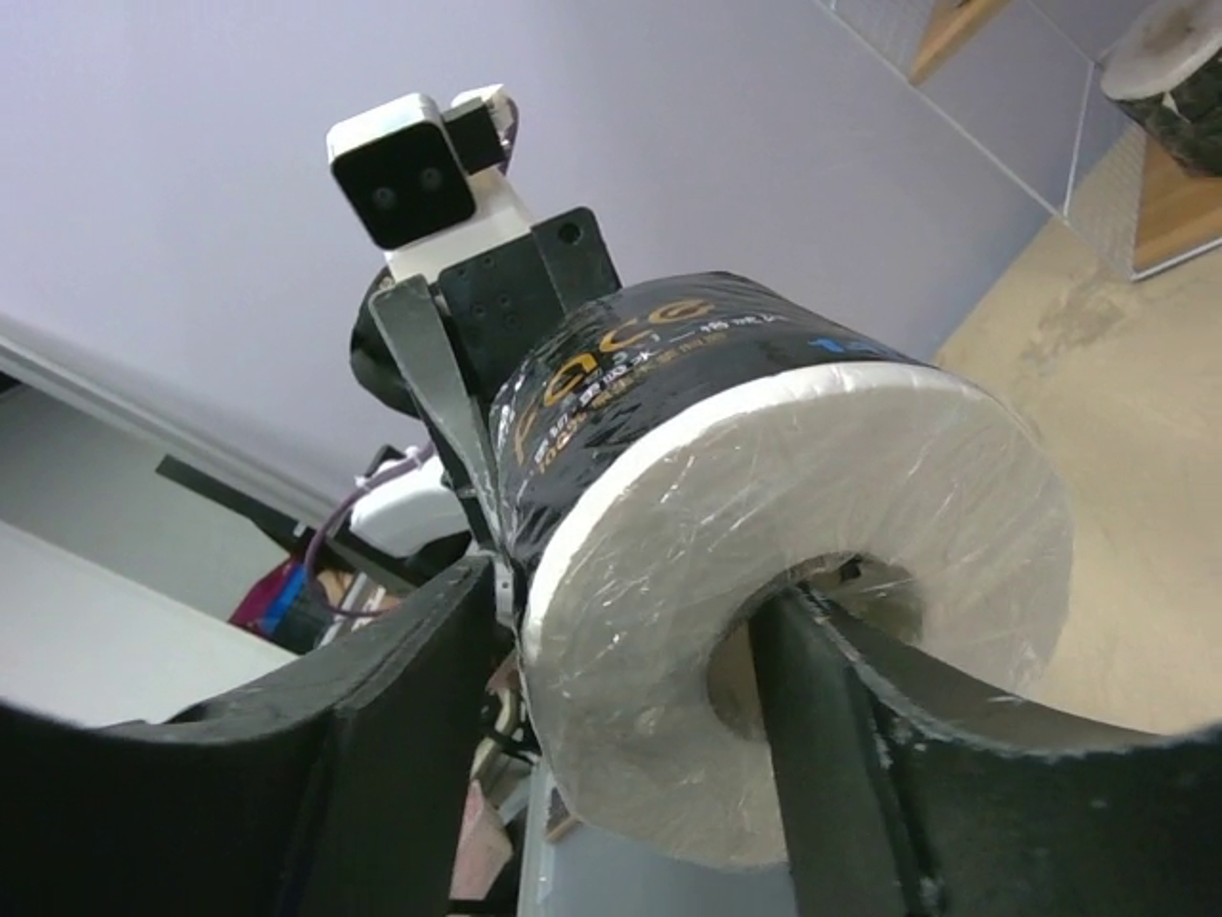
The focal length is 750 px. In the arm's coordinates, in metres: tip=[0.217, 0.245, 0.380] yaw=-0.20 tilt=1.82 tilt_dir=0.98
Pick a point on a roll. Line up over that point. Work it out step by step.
Roll: at (802, 497)
Going straight down, the gripper lands at: (619, 560)
Gap right in the picture ≈ 0.038 m
Gap up in the picture ≈ -0.027 m, after correcting for the viewing angle (in raw pixels, the point is above the landing spot)
Picture right, in the arm's axes = (cos(yaw), sin(yaw)) = (cos(-0.20), sin(-0.20)) = (0.980, -0.199)
Picture up, in the arm's axes = (-sin(yaw), cos(yaw)) = (0.199, 0.980)
Move = gap right × picture right + gap up × picture up = 0.038 × (0.980, -0.199) + (-0.027) × (0.199, 0.980) = (0.032, -0.034) m
Target = tip + move = (0.217, 0.245) + (0.032, -0.034) = (0.249, 0.211) m
Length of the move = √(0.032² + (-0.034)²) = 0.047 m
Already lined up (within 0.02 m)? 0.047 ≥ 0.02, so no
